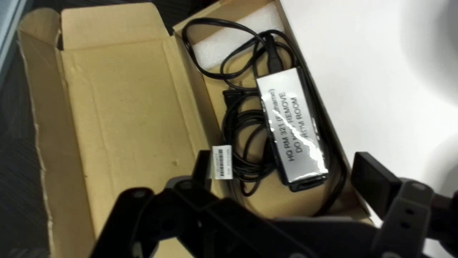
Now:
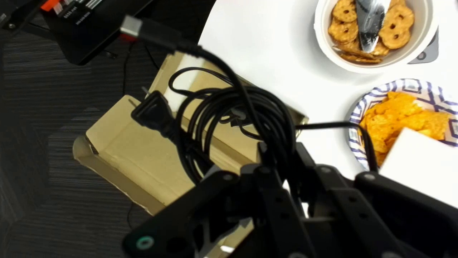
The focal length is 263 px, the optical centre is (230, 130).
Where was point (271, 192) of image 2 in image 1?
on the gripper
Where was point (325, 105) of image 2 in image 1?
[428, 138]
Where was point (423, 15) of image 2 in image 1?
out of view
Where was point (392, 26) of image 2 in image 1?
out of view
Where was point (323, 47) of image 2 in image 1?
out of view
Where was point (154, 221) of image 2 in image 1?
on the gripper
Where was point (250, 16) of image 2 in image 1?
out of view
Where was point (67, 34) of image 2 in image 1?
out of view
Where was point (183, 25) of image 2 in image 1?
hidden
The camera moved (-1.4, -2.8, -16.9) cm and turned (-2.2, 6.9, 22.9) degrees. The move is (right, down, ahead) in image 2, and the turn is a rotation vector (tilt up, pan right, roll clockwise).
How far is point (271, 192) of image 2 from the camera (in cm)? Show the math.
Match in image 1: it moves with the camera, so can't triangulate
Depth ≈ 10.2 cm
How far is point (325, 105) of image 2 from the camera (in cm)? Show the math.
Match in image 1: (428, 138)
Lens distortion: small
Without the rotation = (428, 138) rotated by (2.2, -6.9, -22.9) degrees = (371, 62)
Shift in x = 371 − 325 = 46 px
Pixels from centre = 371 − 230 = 141 px
Depth = (focal length × move right − pixels from centre × move ahead) / shift = (263 × (-1.4) − 141 × (-16.9)) / 46 = (-368.2 − (-2382.9)) / 46 = 2014.7 / 46 = 43.8 cm
